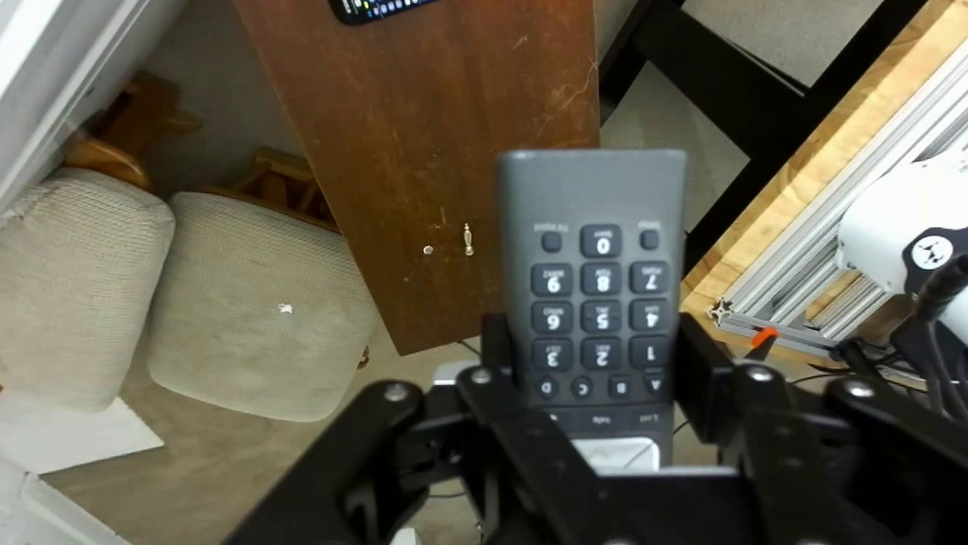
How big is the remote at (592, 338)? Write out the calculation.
Real size ≈ 8.0 cm
Edge pixels: (592, 150), (592, 450)
Apparent size = 450 - 150 = 300 px
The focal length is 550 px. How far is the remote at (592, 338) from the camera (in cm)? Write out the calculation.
Depth = focal length × real size / apparent size = 550 × 8.0 / 300 = 14.7 cm
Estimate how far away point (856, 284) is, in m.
0.818
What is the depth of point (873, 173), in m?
0.686
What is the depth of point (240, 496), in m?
2.264
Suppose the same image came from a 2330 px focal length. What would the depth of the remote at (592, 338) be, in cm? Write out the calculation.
Depth = focal length × real size / apparent size = 2330 × 8.0 / 300 = 62.1 cm
